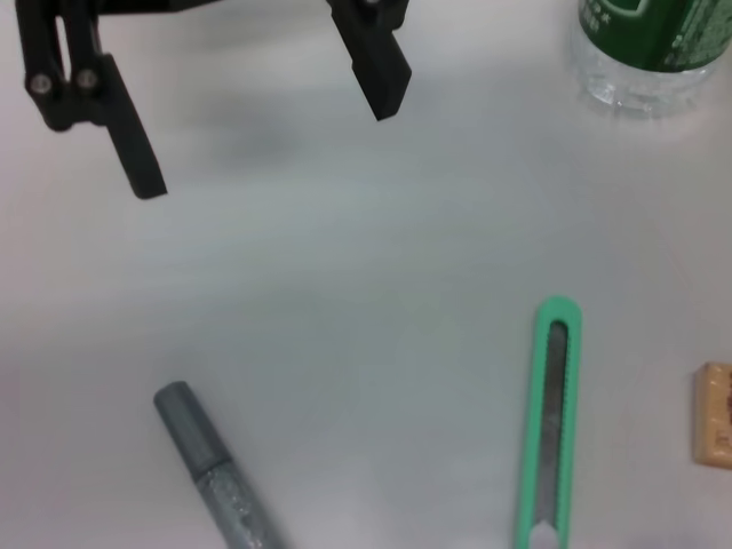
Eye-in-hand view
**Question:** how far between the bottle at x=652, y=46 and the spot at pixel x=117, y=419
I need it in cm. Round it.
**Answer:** 22 cm

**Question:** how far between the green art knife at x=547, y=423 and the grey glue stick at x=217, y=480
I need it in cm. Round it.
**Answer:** 11 cm

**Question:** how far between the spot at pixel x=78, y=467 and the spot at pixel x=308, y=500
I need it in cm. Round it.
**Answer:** 8 cm

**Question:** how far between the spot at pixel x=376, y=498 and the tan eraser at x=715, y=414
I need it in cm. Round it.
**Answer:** 11 cm

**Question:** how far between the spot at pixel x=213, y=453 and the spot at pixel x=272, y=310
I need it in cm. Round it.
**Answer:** 6 cm

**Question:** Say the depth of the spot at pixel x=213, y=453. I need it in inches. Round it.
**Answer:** 9 in

